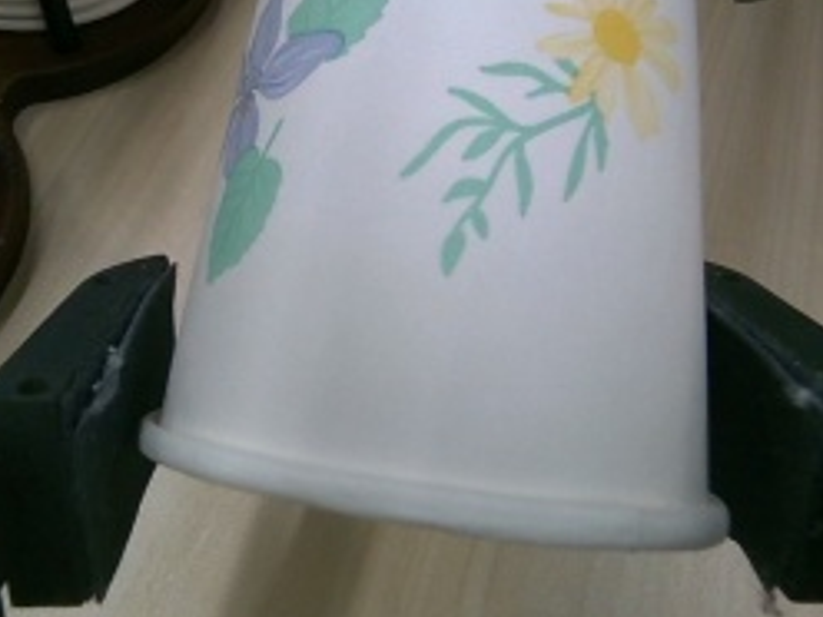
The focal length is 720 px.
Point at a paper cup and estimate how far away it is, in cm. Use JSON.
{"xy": [449, 220], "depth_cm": 5.5}
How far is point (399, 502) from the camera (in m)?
0.05
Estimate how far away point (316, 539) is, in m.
0.14
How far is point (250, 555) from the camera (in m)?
0.14
